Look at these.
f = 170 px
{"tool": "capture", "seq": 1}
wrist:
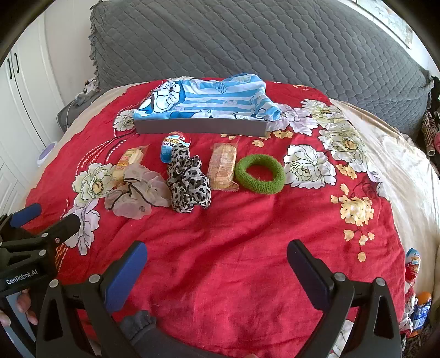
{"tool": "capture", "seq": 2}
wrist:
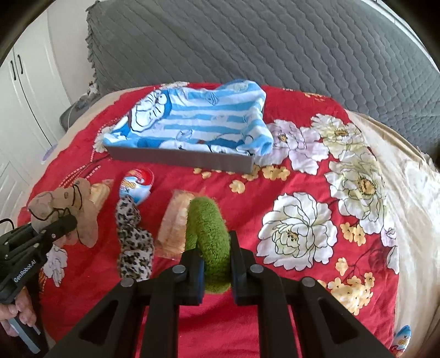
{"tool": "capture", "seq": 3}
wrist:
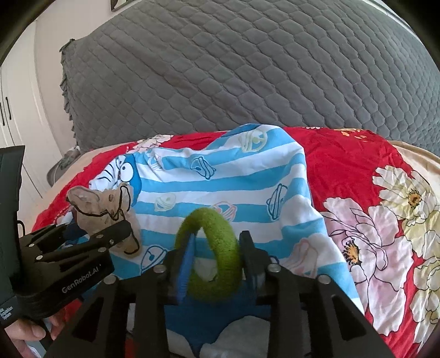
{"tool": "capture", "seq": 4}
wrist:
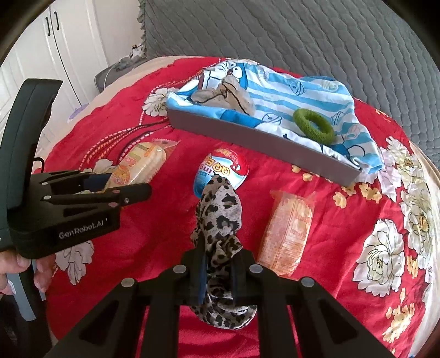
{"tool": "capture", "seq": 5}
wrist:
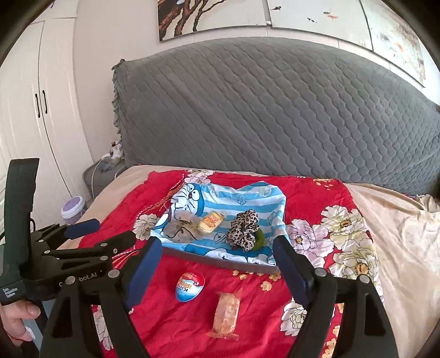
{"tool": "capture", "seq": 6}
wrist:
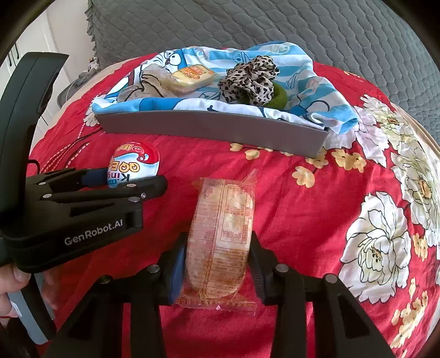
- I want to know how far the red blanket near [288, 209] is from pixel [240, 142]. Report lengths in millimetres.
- Approx. 83 mm
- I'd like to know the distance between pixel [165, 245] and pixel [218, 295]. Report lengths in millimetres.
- Approx. 58 mm
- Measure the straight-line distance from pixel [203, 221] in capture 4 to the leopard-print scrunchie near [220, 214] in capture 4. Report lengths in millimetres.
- Approx. 11 mm
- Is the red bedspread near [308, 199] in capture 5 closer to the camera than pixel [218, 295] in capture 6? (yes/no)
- No
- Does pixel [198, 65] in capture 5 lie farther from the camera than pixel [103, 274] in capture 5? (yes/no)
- Yes
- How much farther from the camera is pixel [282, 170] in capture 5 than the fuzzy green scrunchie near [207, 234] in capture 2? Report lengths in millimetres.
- 563 mm
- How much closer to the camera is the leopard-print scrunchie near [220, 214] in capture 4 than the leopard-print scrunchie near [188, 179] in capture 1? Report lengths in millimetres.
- 117 mm
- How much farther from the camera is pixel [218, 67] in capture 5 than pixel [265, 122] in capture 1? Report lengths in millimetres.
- 238 mm
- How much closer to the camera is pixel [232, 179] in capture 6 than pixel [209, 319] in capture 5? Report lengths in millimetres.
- 100 mm
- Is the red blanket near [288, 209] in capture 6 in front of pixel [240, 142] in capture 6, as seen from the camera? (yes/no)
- Yes
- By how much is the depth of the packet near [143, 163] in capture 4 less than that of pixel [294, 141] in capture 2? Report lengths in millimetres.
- 128 mm
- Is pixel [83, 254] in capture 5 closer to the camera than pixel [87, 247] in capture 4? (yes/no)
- Yes
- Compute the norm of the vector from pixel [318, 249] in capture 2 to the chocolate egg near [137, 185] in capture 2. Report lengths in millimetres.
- Approx. 254 mm
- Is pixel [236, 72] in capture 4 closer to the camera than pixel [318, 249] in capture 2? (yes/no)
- No
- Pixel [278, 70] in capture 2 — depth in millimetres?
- Approx. 456 mm
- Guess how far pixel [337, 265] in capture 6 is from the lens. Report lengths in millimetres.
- Approx. 95 mm
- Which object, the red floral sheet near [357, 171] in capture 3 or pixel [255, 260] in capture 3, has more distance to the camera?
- The red floral sheet near [357, 171] in capture 3
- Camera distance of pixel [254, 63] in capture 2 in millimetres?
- Approx. 461 mm
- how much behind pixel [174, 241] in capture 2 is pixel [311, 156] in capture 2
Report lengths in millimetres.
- Approx. 77 mm
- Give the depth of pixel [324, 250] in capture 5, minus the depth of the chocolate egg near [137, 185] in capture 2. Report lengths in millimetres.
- 96 mm
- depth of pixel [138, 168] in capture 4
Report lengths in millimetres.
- Approx. 153 mm
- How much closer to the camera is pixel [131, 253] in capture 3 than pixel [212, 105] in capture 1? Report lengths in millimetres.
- 240 mm
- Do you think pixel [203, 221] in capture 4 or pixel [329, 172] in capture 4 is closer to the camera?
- Pixel [203, 221] in capture 4
